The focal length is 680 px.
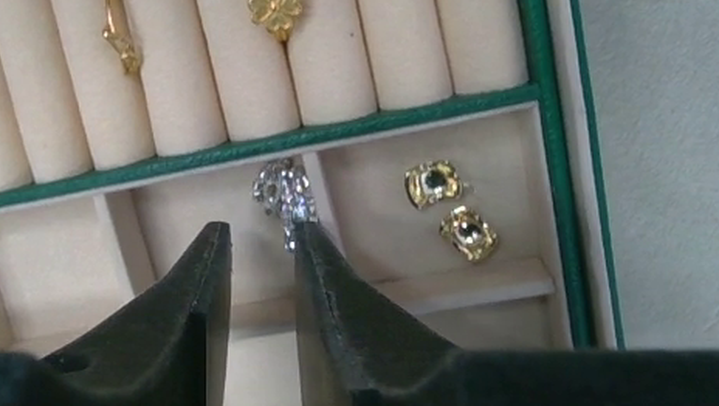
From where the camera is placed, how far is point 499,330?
0.531ft

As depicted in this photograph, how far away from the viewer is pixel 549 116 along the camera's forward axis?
13.6 centimetres

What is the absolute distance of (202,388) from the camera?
0.312 ft

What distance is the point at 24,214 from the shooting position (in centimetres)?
15.8

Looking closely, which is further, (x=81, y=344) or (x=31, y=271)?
(x=31, y=271)

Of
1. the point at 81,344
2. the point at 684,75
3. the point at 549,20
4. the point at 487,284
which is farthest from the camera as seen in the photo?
the point at 684,75

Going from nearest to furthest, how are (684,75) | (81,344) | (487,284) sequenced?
(81,344), (487,284), (684,75)

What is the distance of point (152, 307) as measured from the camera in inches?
3.65

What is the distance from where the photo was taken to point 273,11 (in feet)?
0.42

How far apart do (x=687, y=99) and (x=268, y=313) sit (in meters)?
0.13

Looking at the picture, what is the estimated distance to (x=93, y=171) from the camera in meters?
0.15

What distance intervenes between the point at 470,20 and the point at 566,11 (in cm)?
1.7

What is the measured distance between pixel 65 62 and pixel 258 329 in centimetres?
7.7

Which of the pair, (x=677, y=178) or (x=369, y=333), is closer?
(x=369, y=333)

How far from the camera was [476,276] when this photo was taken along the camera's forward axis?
0.517 ft

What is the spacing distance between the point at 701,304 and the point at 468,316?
88 mm

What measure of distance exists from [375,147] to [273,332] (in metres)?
0.05

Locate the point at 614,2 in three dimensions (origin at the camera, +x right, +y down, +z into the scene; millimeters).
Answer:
(67, -54, 186)

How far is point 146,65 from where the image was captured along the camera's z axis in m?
0.14

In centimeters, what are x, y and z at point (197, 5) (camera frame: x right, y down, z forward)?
(-3.4, -4.2, 13.7)

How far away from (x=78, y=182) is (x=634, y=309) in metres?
0.16

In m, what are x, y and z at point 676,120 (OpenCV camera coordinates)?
(0.085, -0.023, 0.195)

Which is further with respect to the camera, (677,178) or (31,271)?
(677,178)
